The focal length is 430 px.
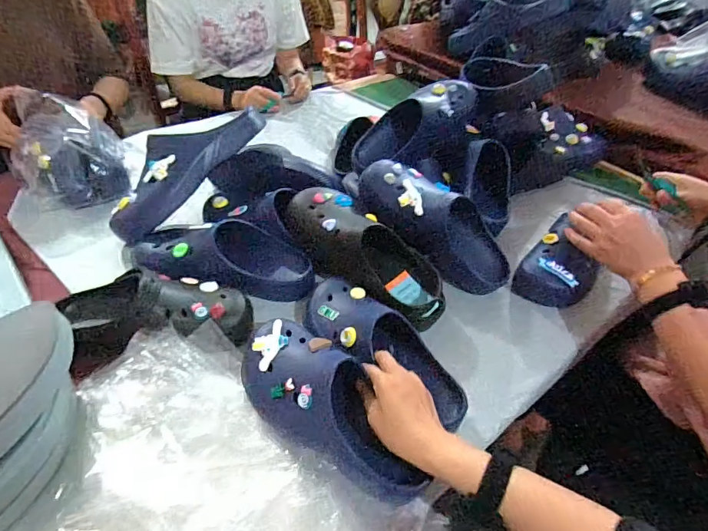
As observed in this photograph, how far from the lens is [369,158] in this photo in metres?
0.75

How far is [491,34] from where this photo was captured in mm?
1018

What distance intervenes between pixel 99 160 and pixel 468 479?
75.0 centimetres

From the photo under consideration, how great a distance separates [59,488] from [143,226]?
1.232 feet

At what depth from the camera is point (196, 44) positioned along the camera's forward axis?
1088 mm

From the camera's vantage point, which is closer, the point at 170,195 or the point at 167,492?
the point at 167,492

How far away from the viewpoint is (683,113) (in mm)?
984

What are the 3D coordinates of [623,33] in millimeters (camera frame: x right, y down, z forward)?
(678, -585, 1082)

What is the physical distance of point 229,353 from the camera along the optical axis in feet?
1.80

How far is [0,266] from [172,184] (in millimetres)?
256

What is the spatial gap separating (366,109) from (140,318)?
78.2cm

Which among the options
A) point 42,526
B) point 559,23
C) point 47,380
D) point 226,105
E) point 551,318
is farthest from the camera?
point 226,105

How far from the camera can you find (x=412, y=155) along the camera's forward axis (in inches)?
28.89

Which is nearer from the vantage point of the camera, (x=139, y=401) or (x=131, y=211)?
(x=139, y=401)

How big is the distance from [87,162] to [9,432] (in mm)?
486

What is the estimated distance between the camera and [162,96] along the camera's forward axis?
139.4 centimetres

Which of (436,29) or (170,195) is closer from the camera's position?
(170,195)

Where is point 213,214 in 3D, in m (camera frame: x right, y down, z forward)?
(-0.241, -0.088, 0.740)

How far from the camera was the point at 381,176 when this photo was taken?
0.66 m

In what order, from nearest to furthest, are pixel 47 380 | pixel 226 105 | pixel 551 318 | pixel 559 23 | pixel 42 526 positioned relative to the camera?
pixel 42 526
pixel 47 380
pixel 551 318
pixel 559 23
pixel 226 105

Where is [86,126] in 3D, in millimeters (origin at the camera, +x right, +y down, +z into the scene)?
(-483, -251, 775)

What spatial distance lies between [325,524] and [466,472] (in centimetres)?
15.0

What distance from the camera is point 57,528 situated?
1.328 feet
